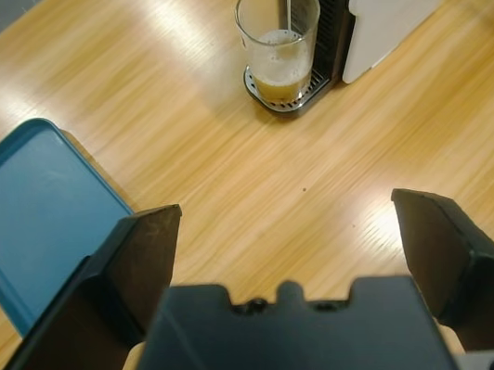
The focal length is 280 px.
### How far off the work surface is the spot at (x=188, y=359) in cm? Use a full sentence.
Relative to the work surface, the height of the spot at (x=188, y=359) is 25.7 centimetres.

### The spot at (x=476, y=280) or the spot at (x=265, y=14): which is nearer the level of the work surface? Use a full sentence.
Of the spot at (x=476, y=280) and the spot at (x=265, y=14), the spot at (x=265, y=14) is lower.

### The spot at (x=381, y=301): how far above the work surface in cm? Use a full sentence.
Relative to the work surface, the height of the spot at (x=381, y=301) is 25.1 centimetres.

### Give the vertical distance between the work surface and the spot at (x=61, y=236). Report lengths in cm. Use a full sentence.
The spot at (x=61, y=236) is 0.0 centimetres above the work surface.

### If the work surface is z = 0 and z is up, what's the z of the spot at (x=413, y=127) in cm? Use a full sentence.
Measured up from the work surface, the spot at (x=413, y=127) is at 0.0 centimetres.

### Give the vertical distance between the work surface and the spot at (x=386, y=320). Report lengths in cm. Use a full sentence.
The spot at (x=386, y=320) is 25.3 centimetres above the work surface.

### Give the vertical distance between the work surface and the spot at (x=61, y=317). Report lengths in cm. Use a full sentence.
Relative to the work surface, the height of the spot at (x=61, y=317) is 24.0 centimetres.

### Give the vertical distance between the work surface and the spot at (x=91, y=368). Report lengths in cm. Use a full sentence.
The spot at (x=91, y=368) is 22.9 centimetres above the work surface.

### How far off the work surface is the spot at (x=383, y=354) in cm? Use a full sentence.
The spot at (x=383, y=354) is 25.7 centimetres above the work surface.

